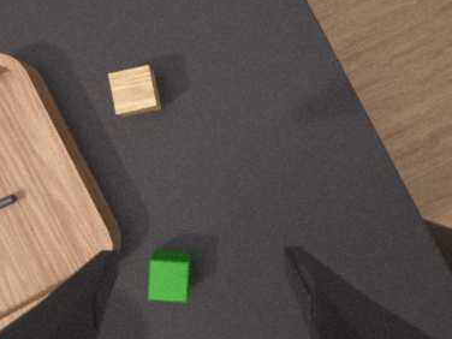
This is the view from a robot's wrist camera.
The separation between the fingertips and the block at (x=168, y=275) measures 0.105 m.
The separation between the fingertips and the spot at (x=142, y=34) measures 0.177 m.
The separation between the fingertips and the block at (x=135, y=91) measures 0.129 m.
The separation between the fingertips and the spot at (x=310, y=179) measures 0.142 m.
